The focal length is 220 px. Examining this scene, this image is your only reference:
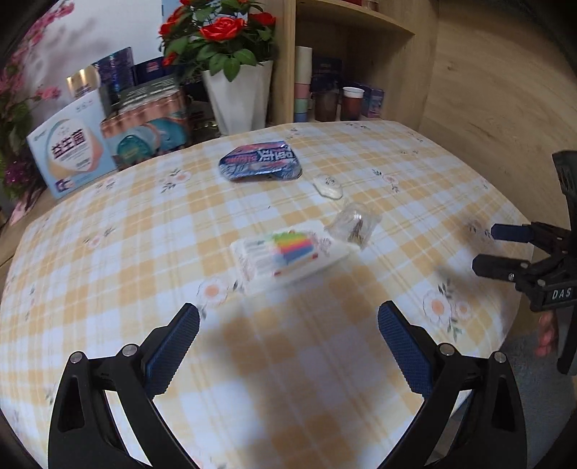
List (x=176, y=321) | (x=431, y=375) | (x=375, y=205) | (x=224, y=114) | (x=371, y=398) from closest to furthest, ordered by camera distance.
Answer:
(x=431, y=375) < (x=176, y=321) < (x=371, y=398) < (x=375, y=205) < (x=224, y=114)

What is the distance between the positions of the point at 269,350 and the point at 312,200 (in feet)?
0.649

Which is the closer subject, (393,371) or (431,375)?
(431,375)

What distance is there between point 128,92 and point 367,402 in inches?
30.77

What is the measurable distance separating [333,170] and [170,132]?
35.5 cm

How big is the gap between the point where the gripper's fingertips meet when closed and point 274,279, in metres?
0.081

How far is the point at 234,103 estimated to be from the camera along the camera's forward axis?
1.409 feet

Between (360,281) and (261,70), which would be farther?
(261,70)

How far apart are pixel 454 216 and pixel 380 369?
279 millimetres

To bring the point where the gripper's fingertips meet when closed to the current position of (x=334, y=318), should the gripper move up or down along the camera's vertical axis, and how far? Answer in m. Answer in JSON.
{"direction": "down", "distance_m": 0.034}

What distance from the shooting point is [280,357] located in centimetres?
16.1

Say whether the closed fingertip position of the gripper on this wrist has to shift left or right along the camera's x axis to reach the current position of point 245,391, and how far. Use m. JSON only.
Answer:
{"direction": "left", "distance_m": 0.032}

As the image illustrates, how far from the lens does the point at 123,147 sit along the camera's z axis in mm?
366

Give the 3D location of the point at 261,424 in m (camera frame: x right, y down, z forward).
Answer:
(-0.019, 0.138, 0.122)

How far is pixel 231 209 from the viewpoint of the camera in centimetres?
27.9

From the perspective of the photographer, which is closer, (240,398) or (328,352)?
(240,398)

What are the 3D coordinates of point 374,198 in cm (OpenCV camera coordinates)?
(12.7, -6.0, 30.1)

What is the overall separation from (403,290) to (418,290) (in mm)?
20

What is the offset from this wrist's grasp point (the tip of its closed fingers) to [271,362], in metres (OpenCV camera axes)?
(-0.012, 0.063, 0.028)

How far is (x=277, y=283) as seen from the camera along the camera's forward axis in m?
0.207

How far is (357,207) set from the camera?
11.21 inches

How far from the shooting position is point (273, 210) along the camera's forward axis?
278mm

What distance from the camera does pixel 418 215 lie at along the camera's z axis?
28.0 cm

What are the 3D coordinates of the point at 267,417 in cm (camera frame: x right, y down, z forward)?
(-1.5, 13.3, 12.6)

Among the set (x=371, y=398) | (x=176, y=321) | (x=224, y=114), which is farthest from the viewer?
(x=224, y=114)

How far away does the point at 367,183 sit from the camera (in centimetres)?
32.7

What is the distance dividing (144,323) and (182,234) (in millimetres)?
117
